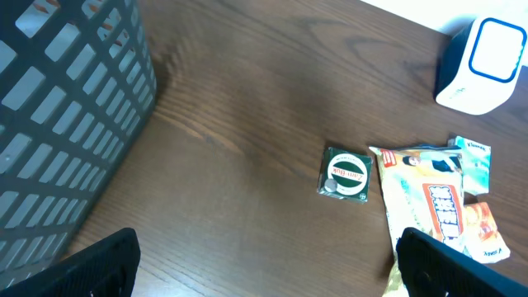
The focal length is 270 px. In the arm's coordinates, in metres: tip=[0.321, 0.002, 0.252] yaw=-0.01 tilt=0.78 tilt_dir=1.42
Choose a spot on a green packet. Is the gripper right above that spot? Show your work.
Green packet: at (345, 166)
Spot straight below the gripper: (235, 237)
Gap right in the picture ~ 0.140 m
Gap up in the picture ~ 0.092 m
Picture right, in the arm's axes = (cos(yaw), sin(yaw)) = (cos(-0.01), sin(-0.01)) = (1.000, -0.010)
Picture up, in the arm's axes = (-sin(yaw), cos(yaw)) = (0.010, 1.000)
Move = gap right * picture right + gap up * picture up = 0.140 * (1.000, -0.010) + 0.092 * (0.010, 1.000) = (0.141, 0.091) m
Goal = tip + move = (0.321, 0.002) + (0.141, 0.091) = (0.462, 0.093) m
Length of the move = sqrt(0.141**2 + 0.091**2) = 0.168 m
Lined up (within 0.02 m)? 0.168 >= 0.02, so no
